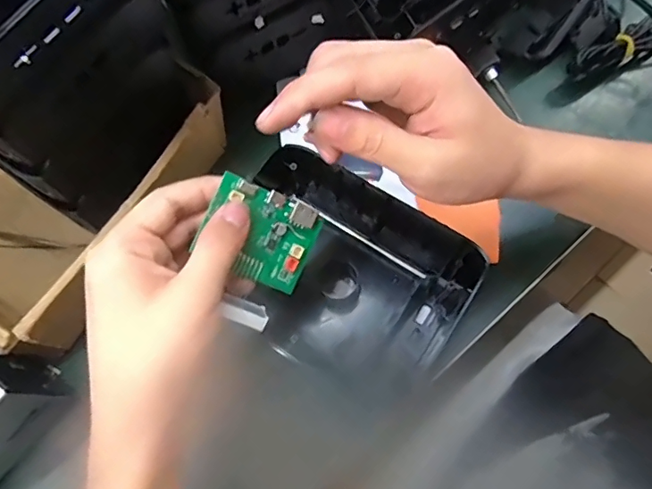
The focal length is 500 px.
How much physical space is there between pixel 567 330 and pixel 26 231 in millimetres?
492

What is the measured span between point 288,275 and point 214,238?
0.159 feet

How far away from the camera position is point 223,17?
338 millimetres

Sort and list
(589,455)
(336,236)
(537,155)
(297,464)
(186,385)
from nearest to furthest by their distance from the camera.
(186,385)
(537,155)
(336,236)
(589,455)
(297,464)

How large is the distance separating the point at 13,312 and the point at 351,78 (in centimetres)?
30.7

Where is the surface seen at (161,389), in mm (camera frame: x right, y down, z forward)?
(-70, 61, 213)

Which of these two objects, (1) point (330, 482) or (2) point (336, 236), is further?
(1) point (330, 482)

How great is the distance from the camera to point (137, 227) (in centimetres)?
23.1

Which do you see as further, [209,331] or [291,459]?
[291,459]

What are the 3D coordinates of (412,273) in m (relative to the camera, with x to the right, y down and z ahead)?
(0.060, 0.020, 0.352)

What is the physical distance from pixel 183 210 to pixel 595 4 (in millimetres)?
357

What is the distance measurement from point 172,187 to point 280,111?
76mm

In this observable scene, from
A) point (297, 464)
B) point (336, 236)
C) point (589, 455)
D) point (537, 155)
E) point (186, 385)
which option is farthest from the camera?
point (297, 464)

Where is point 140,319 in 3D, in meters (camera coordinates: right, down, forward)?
(-0.079, 0.032, 0.214)

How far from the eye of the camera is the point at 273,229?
10.20 inches

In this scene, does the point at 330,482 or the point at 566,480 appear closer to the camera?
the point at 566,480

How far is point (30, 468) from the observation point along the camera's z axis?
376 mm

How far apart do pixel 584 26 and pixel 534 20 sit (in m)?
0.043

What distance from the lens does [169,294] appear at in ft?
0.720

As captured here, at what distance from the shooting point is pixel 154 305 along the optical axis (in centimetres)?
21.6

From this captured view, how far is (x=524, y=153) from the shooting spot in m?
0.238

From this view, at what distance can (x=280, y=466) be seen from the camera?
1.566 feet

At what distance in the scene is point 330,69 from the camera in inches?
7.93
